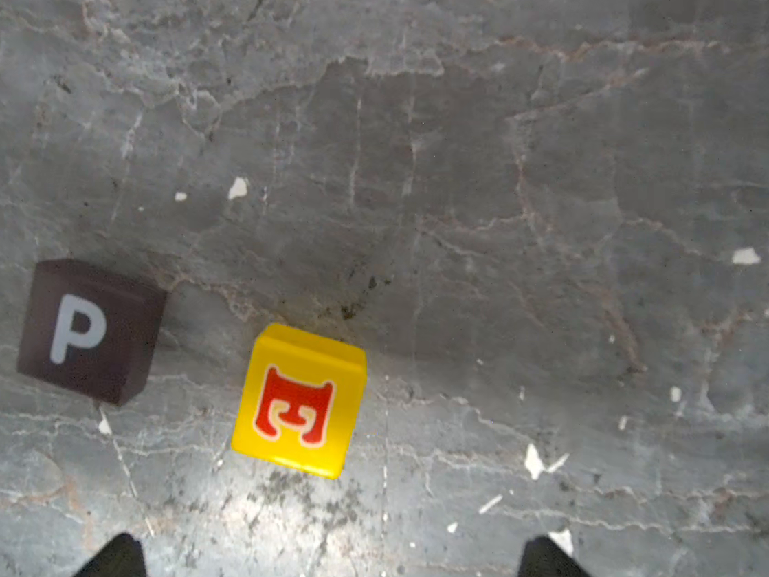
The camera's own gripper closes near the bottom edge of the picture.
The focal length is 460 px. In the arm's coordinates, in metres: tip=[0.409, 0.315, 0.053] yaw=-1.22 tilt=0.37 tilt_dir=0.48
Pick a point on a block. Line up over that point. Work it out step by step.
Block: pixel (305, 382)
Spot straight below the gripper: (348, 461)
Offset right in the picture: about -0.010 m
Offset up in the picture: about 0.027 m
Picture right, in the arm's axes = (cos(yaw), sin(yaw)) = (cos(-1.22), sin(-1.22)) = (0.344, -0.939)
Picture up, in the arm's axes = (-sin(yaw), cos(yaw)) = (0.939, 0.344)
Move = offset right * picture right + offset up * picture up = -0.010 * (0.344, -0.939) + 0.027 * (0.939, 0.344) = (0.022, 0.019) m
Target = tip + move = (0.409, 0.315) + (0.022, 0.019) = (0.431, 0.334) m
Distance to move = sqrt(0.022^2 + 0.019^2) = 0.029 m
Lined up before moving (within 0.02 m)? 0.029 >= 0.02, so no
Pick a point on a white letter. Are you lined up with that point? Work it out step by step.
White letter: pixel (71, 304)
Spot straight below the gripper: (348, 461)
Offset right in the picture: about -0.071 m
Offset up in the picture: about 0.044 m
Picture right, in the arm's axes = (cos(yaw), sin(yaw)) = (cos(-1.22), sin(-1.22)) = (0.344, -0.939)
Picture up, in the arm's axes = (-sin(yaw), cos(yaw)) = (0.939, 0.344)
Move = offset right * picture right + offset up * picture up = -0.071 * (0.344, -0.939) + 0.044 * (0.939, 0.344) = (0.017, 0.082) m
Target = tip + move = (0.409, 0.315) + (0.017, 0.082) = (0.426, 0.397) m
Distance to move = sqrt(0.017^2 + 0.082^2) = 0.084 m
Lined up (within 0.02 m)? 0.084 >= 0.02, so no
